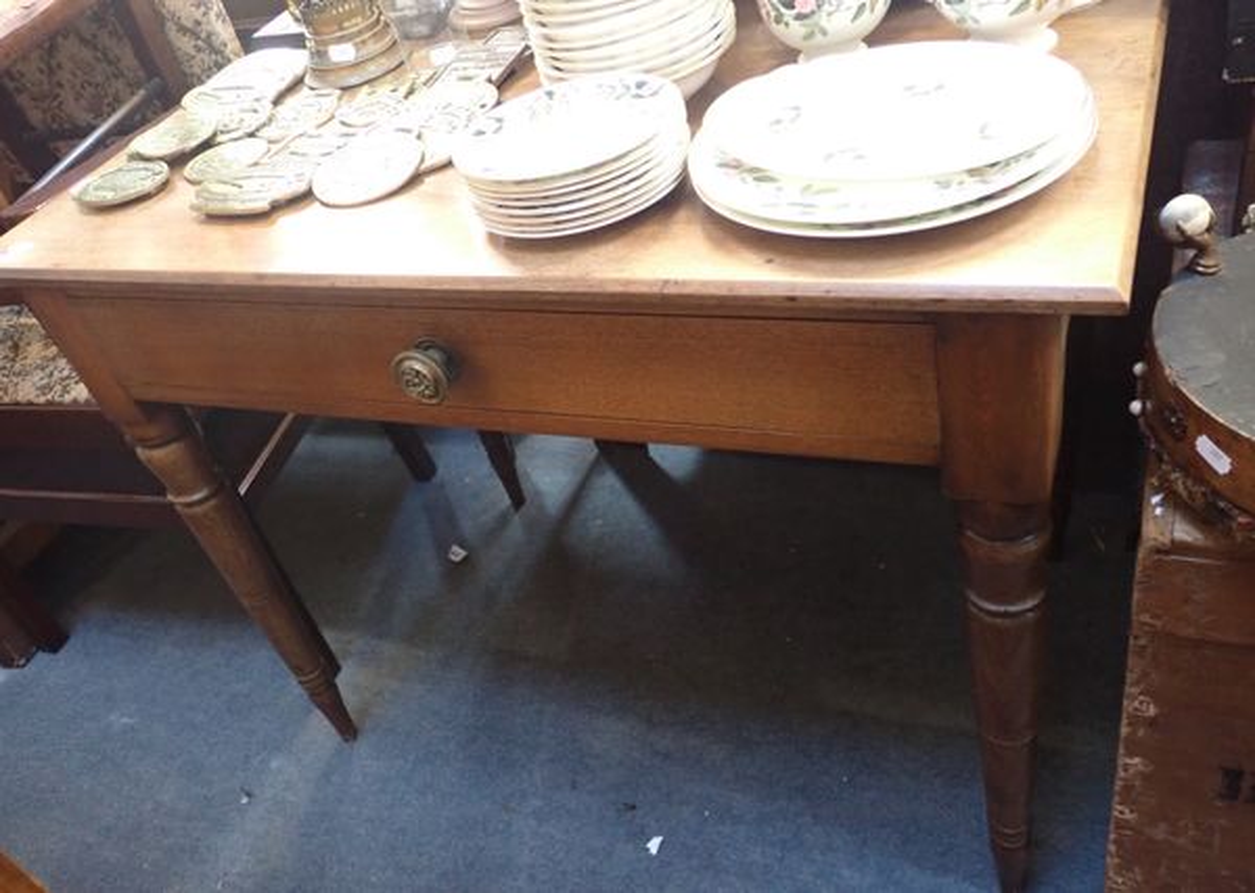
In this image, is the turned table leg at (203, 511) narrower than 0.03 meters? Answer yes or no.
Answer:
No
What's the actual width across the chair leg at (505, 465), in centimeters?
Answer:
3.4 centimeters
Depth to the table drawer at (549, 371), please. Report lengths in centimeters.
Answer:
143.9 centimeters
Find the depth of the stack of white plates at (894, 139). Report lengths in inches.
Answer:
52.1 inches
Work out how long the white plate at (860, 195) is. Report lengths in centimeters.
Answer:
31.5 centimeters
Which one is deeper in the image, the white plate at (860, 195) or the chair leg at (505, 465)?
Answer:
The chair leg
